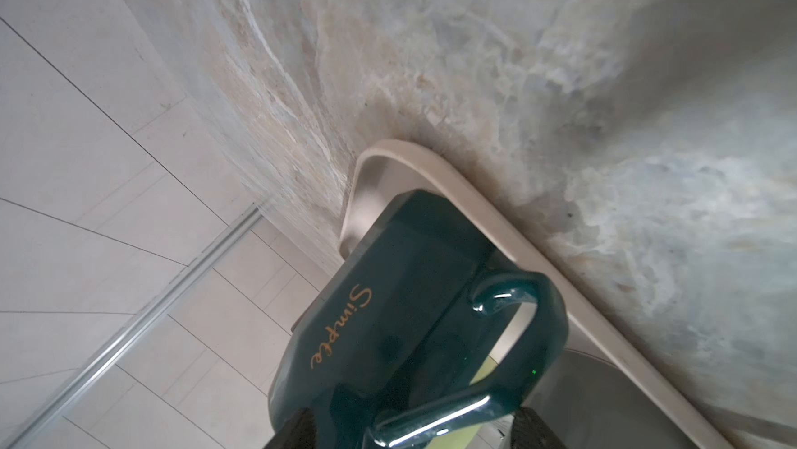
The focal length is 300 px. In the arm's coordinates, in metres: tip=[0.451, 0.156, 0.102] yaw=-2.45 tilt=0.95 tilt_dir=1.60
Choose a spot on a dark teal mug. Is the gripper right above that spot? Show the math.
Dark teal mug: at (396, 335)
Where the gripper would land: (504, 287)
Error right in the image ≈ -0.022 m
Error up in the image ≈ -0.012 m
Image right, in the arm's axes = (cos(yaw), sin(yaw)) = (cos(-2.45), sin(-2.45)) = (-0.770, -0.638)
Image up, in the arm's axes = (-sin(yaw), cos(yaw)) = (0.638, -0.770)
Move = error right * image right + error up * image up = -0.022 * (-0.770, -0.638) + (-0.012) * (0.638, -0.770) = (0.009, 0.023) m
Target = tip + move = (0.451, 0.156) + (0.009, 0.023) = (0.460, 0.179) m
Distance to move = sqrt(0.009^2 + 0.023^2) = 0.025 m
Lined up (within 0.02 m)? 0.025 >= 0.02, so no
